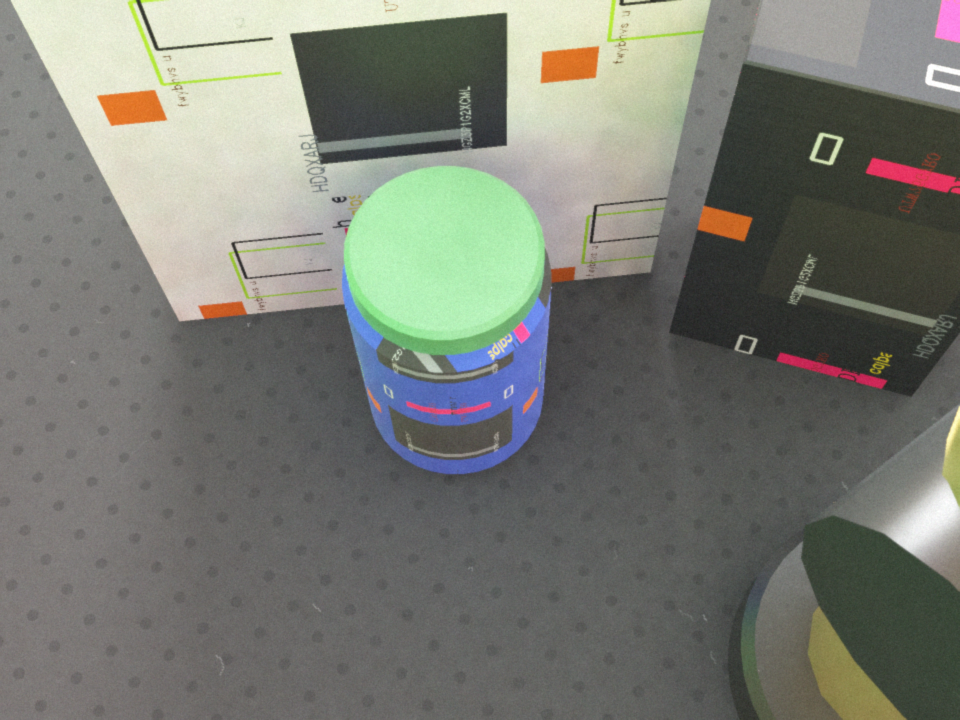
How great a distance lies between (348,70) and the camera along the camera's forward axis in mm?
379

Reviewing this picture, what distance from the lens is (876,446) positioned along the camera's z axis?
19.07 inches

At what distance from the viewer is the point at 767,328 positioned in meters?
0.48

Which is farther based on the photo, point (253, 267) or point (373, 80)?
point (253, 267)

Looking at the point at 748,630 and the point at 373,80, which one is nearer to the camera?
the point at 373,80

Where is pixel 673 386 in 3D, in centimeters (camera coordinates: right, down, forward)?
(7.9, 1.1, 49.7)

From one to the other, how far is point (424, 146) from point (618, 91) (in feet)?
0.23

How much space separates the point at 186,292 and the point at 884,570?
0.31 metres

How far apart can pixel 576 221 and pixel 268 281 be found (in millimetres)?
126

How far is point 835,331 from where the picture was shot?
0.47 m

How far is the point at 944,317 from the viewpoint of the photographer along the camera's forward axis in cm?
43.5

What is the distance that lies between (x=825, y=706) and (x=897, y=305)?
14.3cm

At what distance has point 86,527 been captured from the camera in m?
0.48

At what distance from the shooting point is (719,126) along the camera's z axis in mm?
552

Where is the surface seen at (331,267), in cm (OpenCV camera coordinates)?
(-5.9, -3.7, 48.7)

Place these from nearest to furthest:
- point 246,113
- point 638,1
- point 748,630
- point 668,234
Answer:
1. point 638,1
2. point 246,113
3. point 748,630
4. point 668,234

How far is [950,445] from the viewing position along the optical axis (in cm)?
27.7
